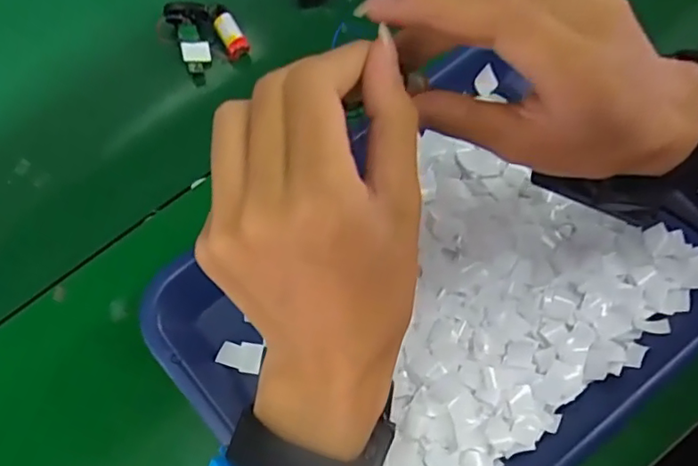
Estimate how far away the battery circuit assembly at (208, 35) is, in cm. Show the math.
Opposite edges: (164, 6), (205, 81)
Real size ≈ 6.4 cm
Apparent size = sqrt((205 - 164)^2 + (81 - 6)^2) = 85 px
Focal length ≈ 560 px
Distance = focal length * real size / apparent size = 560 * 6.4 / 85 = 42.2 cm
